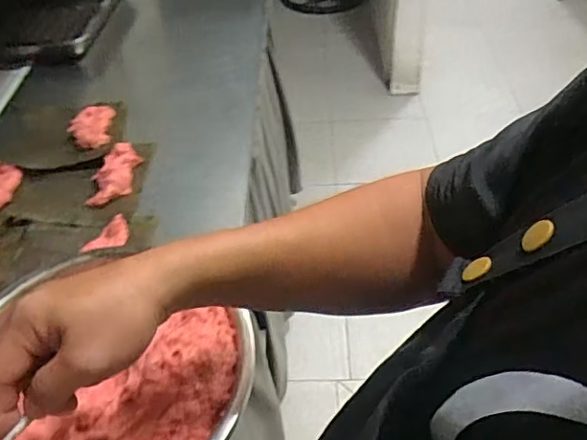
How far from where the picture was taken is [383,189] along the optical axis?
1.422 ft

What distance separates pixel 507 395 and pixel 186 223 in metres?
0.69

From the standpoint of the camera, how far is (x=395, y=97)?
242.1 centimetres

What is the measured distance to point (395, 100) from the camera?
243.7 centimetres

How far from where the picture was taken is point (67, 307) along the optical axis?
0.34 metres

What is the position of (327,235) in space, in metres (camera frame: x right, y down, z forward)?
(0.025, 0.012, 0.409)

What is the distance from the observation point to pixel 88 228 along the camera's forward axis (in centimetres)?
80.3

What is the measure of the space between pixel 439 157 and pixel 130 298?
8.477 feet

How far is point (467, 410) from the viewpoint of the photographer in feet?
0.74

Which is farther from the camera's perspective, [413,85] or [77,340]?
[413,85]

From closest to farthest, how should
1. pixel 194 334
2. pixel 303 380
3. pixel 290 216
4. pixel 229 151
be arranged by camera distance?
pixel 290 216 < pixel 194 334 < pixel 229 151 < pixel 303 380

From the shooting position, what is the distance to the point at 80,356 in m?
0.34

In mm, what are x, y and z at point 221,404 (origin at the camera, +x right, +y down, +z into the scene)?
(-62, 159, 481)

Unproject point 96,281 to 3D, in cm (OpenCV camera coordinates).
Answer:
(-12.7, 4.0, 35.9)

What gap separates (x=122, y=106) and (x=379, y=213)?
0.78 metres

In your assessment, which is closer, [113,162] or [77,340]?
[77,340]

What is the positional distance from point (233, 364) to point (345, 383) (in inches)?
41.27

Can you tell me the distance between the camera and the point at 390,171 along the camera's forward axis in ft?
8.30

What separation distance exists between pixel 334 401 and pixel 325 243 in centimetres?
116.8

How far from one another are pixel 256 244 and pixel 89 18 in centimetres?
126.5

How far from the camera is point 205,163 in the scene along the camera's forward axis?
3.112ft

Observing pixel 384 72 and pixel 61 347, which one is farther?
pixel 384 72

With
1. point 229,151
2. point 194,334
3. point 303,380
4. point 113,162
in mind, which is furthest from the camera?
point 303,380
